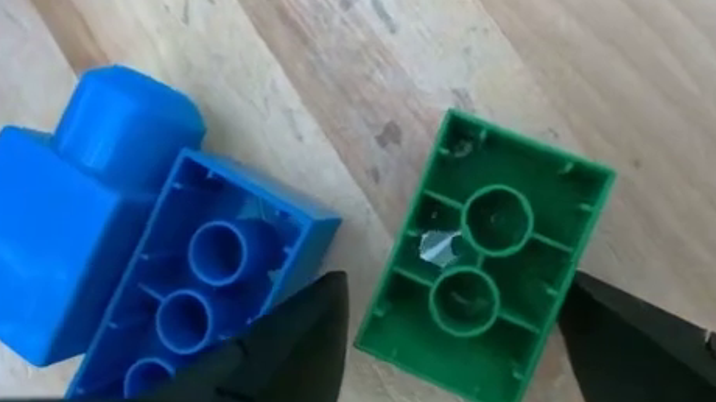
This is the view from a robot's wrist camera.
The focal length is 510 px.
Q1. What distance separates the point at (154, 287) from the point at (665, 318)?
1: 96 mm
2: 53 mm
A1. 1

Q2. What distance separates the point at (293, 25) from the point at (136, 59)?
1: 17 mm
2: 68 mm
3: 43 mm
4: 27 mm
A2. 3

Q3. What distance separates the point at (389, 387) from the point at (24, 86)?
1: 125 mm
2: 43 mm
3: 25 mm
4: 73 mm
A3. 1

